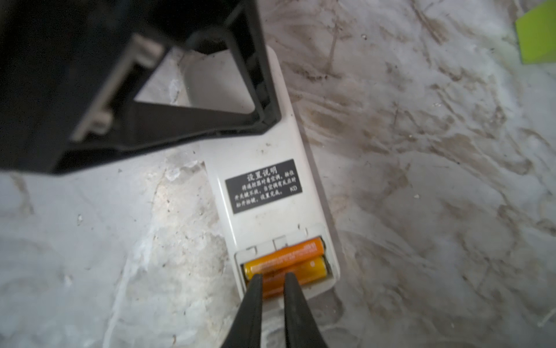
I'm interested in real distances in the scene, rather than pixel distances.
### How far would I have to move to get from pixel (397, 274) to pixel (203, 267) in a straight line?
0.117 m

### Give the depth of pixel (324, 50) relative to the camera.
0.127 m

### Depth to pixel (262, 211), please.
0.099 m

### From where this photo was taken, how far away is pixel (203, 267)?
0.113 m

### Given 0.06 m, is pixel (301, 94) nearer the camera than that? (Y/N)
N

